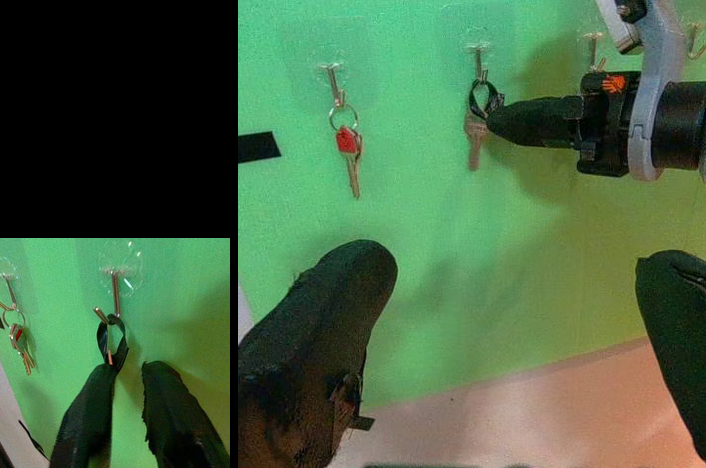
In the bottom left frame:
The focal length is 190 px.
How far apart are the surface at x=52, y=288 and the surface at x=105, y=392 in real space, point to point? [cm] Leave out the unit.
7.7
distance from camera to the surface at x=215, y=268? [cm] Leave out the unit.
6.5
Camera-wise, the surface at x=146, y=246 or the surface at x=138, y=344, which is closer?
surface at x=146, y=246
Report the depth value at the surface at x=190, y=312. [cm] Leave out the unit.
7.7
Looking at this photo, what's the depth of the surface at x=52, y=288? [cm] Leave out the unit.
11.7
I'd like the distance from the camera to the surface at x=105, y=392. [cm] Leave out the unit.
7.5
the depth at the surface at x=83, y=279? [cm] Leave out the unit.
10.0
